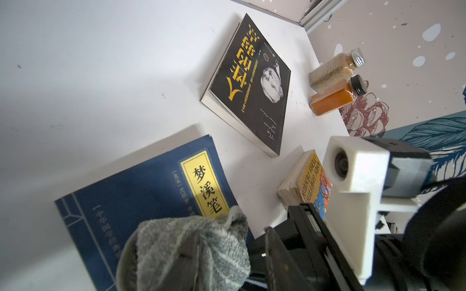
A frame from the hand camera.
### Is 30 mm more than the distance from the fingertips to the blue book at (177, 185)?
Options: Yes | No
No

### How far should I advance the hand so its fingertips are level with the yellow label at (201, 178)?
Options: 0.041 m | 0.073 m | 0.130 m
0.073 m

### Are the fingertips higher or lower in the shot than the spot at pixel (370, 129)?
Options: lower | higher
lower

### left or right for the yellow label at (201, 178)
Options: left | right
left

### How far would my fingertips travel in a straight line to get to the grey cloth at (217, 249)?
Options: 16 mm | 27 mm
16 mm

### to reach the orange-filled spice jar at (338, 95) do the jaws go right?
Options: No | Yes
Yes

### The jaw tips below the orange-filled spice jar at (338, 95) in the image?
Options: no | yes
yes

